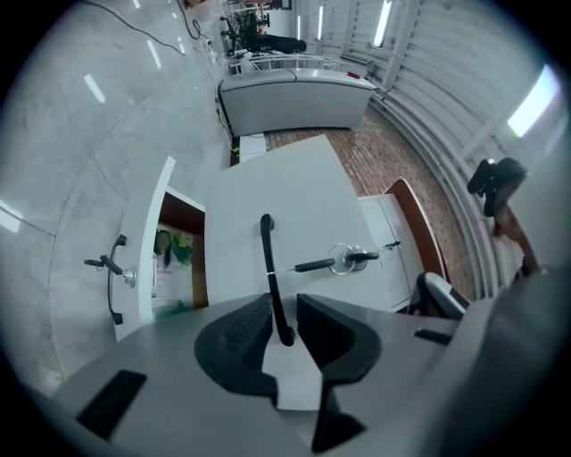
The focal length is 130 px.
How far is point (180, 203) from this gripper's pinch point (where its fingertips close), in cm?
23.6

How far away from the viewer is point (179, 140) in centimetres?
39.7

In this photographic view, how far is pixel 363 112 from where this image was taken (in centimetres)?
111.3

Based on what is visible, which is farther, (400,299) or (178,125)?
(178,125)

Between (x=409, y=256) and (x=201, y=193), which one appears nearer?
(x=409, y=256)

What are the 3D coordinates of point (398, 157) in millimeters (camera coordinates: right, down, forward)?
(1383, -859, 1235)

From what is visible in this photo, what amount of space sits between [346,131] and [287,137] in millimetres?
764

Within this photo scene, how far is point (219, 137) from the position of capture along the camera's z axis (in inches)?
33.94

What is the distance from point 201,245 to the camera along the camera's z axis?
0.310 meters

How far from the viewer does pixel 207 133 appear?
662 mm

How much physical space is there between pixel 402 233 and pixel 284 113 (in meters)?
1.438

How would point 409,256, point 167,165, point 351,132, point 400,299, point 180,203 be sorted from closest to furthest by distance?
1. point 167,165
2. point 180,203
3. point 400,299
4. point 409,256
5. point 351,132

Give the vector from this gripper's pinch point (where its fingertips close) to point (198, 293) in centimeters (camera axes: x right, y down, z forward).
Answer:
(-20.5, 9.6, 15.0)

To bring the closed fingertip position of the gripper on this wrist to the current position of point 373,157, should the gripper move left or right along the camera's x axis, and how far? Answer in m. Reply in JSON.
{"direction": "right", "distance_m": 0.955}

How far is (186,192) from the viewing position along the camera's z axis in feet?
1.476

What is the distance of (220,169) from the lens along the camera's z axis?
2.845 feet

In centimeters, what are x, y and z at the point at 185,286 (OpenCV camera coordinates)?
(-20.9, 12.2, 23.2)

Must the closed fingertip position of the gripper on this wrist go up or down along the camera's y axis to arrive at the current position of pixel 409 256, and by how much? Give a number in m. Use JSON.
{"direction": "down", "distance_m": 0.027}

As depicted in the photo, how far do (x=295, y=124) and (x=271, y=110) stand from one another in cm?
30.6

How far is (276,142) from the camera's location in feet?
4.180

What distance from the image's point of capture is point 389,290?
26.9cm

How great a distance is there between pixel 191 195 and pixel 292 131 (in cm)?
137.8

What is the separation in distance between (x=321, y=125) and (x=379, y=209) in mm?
1446

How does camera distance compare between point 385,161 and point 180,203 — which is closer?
point 180,203

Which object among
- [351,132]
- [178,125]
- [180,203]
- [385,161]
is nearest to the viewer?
[180,203]

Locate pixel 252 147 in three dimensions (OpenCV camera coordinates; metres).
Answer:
(-0.323, -0.799, 1.201)

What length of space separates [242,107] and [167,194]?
1.338m
